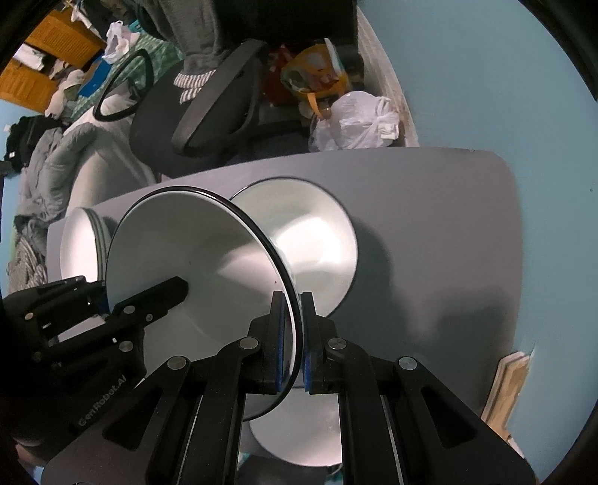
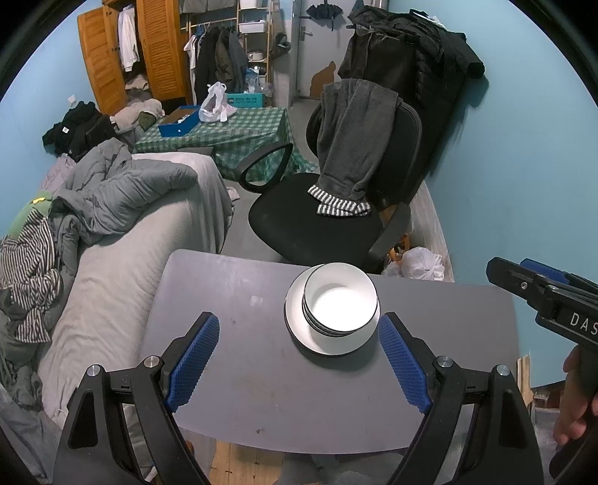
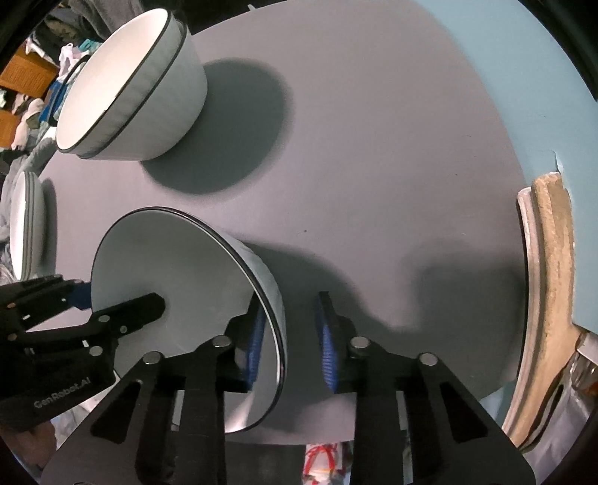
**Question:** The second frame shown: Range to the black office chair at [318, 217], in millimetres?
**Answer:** Around 848 mm

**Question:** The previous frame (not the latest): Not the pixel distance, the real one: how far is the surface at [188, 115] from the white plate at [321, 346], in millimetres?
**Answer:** Around 1664 mm

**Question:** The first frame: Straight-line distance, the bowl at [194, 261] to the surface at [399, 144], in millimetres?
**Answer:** Around 614 mm

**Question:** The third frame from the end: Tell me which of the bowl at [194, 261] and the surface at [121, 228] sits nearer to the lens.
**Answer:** The surface at [121, 228]

